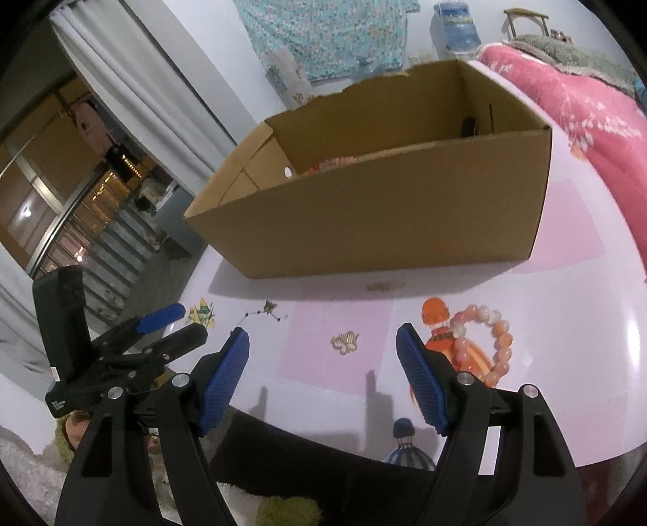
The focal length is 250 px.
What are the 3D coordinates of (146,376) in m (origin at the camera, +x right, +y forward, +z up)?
(-0.110, 0.117, -0.069)

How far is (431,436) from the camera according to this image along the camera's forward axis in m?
0.120

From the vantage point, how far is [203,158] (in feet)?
4.224

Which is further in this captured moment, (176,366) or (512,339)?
(176,366)

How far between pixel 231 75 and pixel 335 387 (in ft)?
6.321

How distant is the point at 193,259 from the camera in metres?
1.527

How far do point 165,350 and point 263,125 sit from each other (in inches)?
12.81

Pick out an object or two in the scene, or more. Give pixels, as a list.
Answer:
- pink bed (586, 93)
- bead bracelet (485, 344)

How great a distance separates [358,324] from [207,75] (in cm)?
189.2

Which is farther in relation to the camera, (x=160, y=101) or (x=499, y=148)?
(x=160, y=101)

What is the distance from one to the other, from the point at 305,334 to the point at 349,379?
60 millimetres

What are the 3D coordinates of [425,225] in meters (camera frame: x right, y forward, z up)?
(0.068, 0.151, 0.027)

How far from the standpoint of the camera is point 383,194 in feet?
0.453

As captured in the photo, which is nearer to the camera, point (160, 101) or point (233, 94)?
point (160, 101)

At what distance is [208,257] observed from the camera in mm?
382

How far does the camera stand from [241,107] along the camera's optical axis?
4.708 feet

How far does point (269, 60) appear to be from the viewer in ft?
4.721

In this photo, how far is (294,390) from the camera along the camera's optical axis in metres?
0.187
